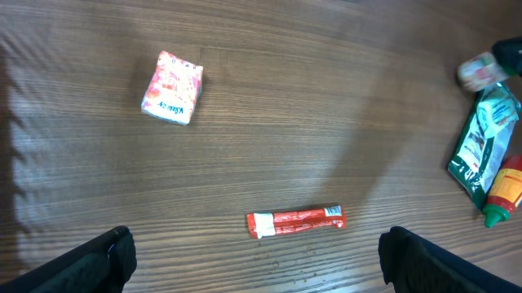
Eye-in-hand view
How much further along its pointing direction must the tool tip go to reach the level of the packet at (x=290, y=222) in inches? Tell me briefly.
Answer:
Estimated 8.2 inches.
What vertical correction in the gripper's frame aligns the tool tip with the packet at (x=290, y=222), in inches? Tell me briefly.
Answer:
It's 7.1 inches down.
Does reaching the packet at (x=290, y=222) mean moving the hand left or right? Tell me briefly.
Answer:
Pretty sure it's right.
